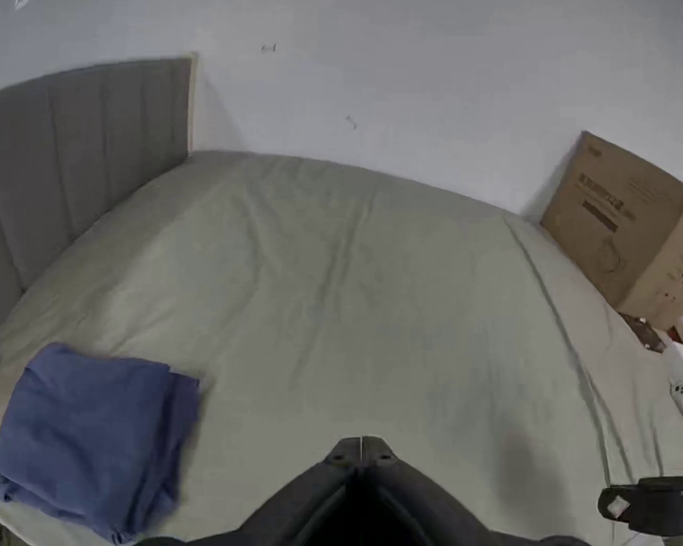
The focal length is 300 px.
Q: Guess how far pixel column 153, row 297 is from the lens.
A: ~376 mm
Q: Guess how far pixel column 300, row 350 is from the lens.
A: ~355 mm
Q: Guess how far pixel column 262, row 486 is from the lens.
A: ~216 mm
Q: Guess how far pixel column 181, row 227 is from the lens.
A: ~535 mm
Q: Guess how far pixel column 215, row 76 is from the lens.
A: ~852 mm
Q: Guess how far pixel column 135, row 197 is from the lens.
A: ~626 mm
